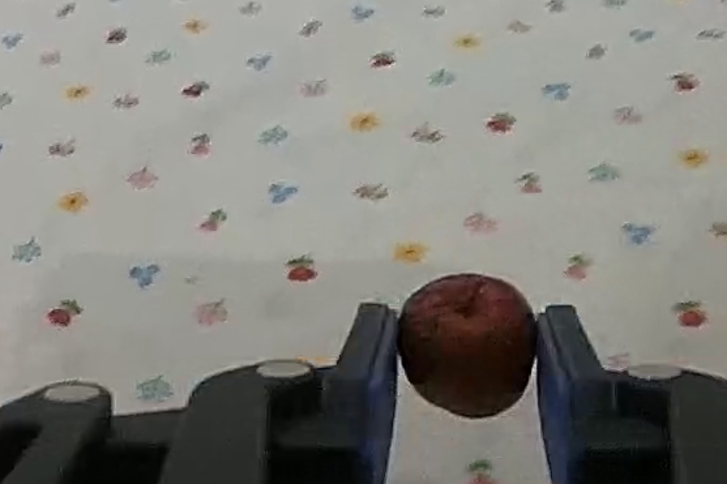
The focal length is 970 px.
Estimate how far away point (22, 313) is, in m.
0.206
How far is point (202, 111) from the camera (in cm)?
27.0
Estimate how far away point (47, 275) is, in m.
0.216
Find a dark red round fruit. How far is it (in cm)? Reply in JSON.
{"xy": [465, 332], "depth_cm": 13.8}
